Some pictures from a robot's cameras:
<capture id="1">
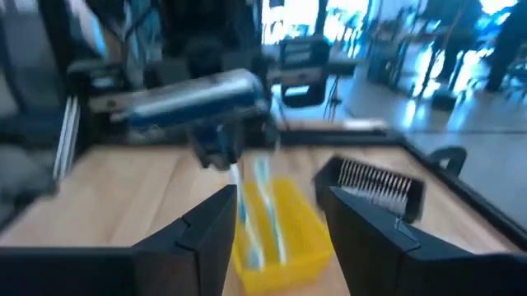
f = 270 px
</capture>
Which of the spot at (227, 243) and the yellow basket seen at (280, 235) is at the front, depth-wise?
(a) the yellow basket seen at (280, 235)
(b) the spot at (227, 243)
(b) the spot at (227, 243)
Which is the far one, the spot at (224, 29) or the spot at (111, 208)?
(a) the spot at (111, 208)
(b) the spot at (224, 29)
(a) the spot at (111, 208)
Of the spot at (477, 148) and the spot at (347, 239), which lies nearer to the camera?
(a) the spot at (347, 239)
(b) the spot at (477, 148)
(a) the spot at (347, 239)
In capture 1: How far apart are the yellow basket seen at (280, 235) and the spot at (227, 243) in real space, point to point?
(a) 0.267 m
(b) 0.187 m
(a) 0.267 m
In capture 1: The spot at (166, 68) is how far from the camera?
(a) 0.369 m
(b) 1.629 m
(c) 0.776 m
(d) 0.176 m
(d) 0.176 m
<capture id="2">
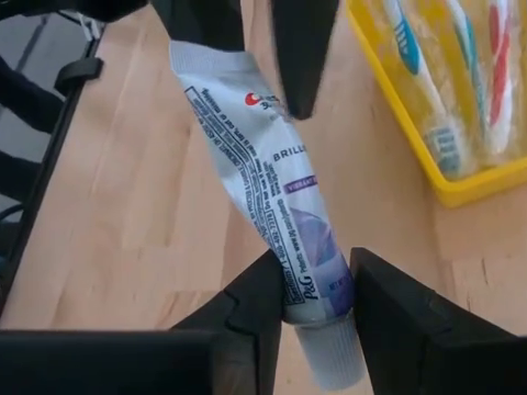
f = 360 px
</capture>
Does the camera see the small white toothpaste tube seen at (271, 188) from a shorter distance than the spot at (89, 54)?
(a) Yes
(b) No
(a) Yes
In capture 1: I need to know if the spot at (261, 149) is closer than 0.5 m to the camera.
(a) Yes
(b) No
(b) No
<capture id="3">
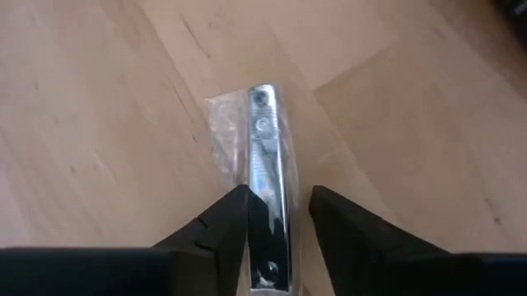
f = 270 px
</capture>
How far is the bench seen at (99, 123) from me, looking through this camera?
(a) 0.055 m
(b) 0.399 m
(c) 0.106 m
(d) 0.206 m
(c) 0.106 m
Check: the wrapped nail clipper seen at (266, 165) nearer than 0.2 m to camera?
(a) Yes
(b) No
(a) Yes
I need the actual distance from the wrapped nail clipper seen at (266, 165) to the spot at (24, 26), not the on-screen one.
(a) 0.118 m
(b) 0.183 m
(a) 0.118 m
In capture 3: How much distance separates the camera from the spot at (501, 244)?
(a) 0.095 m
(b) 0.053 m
(a) 0.095 m
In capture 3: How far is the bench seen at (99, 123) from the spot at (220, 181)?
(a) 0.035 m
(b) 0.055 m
(b) 0.055 m
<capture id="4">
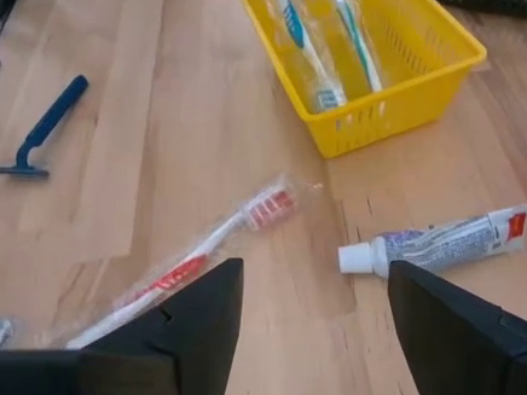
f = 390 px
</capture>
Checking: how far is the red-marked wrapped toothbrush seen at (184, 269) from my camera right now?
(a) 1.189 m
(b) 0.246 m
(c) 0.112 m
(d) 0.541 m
(b) 0.246 m
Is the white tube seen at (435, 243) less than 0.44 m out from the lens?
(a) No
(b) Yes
(b) Yes
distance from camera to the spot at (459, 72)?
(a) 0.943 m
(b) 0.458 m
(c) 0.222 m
(c) 0.222 m
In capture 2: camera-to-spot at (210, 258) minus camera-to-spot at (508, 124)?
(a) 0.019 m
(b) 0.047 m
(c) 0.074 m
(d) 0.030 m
(c) 0.074 m
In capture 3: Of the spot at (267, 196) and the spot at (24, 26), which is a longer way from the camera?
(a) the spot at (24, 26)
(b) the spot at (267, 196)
(a) the spot at (24, 26)
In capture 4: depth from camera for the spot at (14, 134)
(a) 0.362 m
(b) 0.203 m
(a) 0.362 m
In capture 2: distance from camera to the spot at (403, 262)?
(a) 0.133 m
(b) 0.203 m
(b) 0.203 m
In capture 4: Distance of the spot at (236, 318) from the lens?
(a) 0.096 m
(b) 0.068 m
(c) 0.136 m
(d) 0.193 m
(a) 0.096 m
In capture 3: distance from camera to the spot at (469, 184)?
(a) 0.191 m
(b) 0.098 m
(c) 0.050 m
(b) 0.098 m
